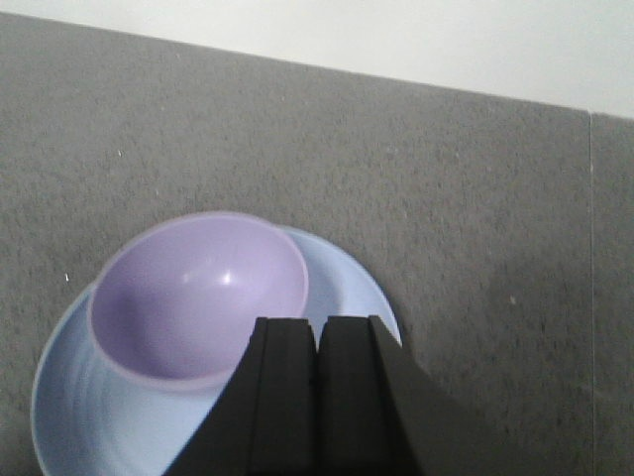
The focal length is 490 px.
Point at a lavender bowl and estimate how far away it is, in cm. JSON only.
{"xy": [179, 297], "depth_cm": 34.7}
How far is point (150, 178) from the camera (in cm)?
47.8
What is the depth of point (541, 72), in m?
0.54
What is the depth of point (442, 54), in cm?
56.3
